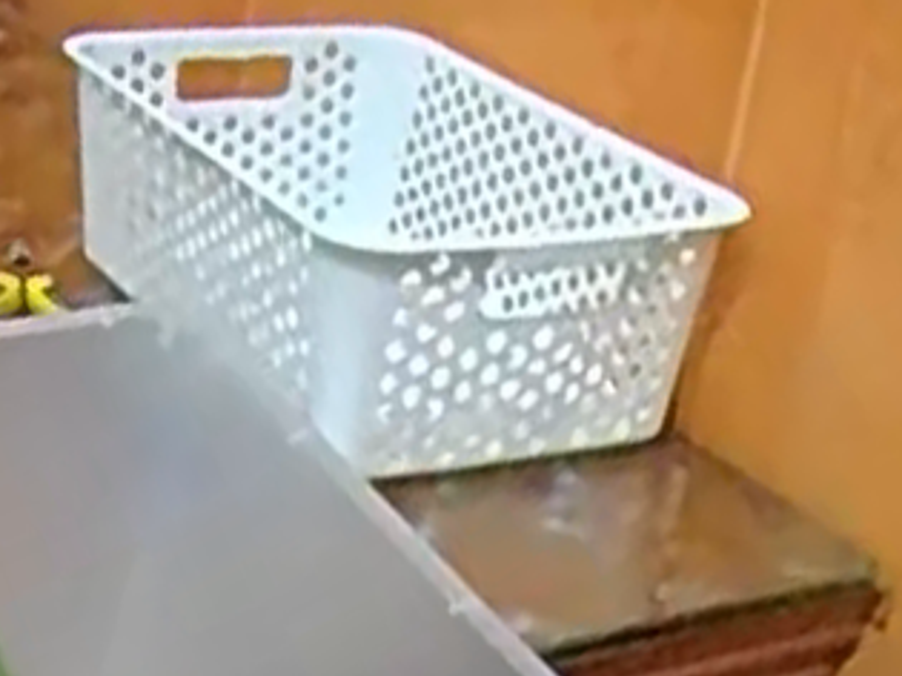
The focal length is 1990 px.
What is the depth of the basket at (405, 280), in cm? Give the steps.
Endpoints: (61, 48), (681, 362)
Actual span ≈ 32.7 cm
Span in the image = √((681 - 61)² + (362 - 48)²) = 695 px
Depth = focal length × actual span / span in the image = 1990 × 32.7 / 695 = 93.6 cm
